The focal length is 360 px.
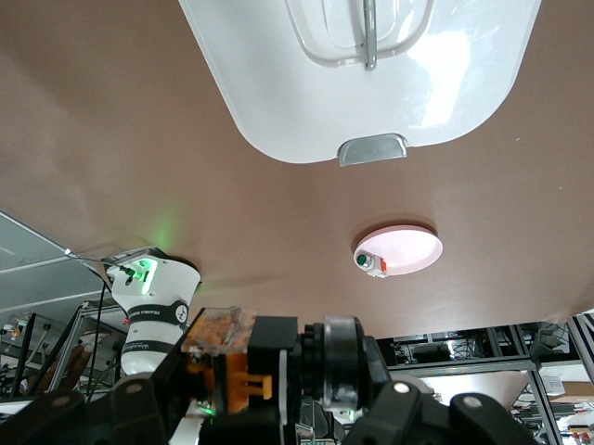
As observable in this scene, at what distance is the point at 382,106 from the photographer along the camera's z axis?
0.299 m

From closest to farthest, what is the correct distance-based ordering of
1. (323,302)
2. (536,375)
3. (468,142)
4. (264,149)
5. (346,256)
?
1. (264,149)
2. (468,142)
3. (346,256)
4. (323,302)
5. (536,375)

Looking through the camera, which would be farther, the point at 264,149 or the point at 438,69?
the point at 264,149

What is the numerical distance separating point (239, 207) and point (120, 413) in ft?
1.871

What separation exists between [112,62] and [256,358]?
445 mm

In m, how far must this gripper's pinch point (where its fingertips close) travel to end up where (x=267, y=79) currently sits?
0.212

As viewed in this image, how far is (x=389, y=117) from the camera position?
309 millimetres

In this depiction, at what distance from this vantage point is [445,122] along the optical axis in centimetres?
31.4

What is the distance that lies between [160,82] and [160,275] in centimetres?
46.5

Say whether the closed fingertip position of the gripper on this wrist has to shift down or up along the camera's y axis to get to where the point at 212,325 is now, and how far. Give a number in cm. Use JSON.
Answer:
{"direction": "up", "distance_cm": 2.4}

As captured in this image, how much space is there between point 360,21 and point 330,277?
2.277 feet

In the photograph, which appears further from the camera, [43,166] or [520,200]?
[520,200]

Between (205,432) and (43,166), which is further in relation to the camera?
(43,166)

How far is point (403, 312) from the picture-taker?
1.071 metres

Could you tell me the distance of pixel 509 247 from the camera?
771 mm

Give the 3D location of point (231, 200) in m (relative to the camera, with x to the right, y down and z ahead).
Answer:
(-0.122, -0.046, 0.643)

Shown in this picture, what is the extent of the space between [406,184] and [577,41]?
0.916 ft

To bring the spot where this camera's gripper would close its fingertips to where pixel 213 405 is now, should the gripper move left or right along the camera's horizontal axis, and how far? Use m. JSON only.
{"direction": "left", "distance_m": 0.020}

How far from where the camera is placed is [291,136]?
12.79 inches

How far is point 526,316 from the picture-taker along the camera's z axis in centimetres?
109.3

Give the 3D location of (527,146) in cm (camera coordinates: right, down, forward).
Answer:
(34.0, -12.1, 53.3)

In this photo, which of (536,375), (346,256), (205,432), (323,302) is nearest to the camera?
(205,432)

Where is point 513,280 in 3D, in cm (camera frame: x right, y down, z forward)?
(53.6, 13.5, 89.5)

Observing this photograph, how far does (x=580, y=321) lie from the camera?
3.462ft

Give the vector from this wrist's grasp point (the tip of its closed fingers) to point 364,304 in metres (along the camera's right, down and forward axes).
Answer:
(0.193, 0.159, 0.855)

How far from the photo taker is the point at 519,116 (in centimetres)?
49.0

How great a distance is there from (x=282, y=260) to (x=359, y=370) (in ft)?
2.279
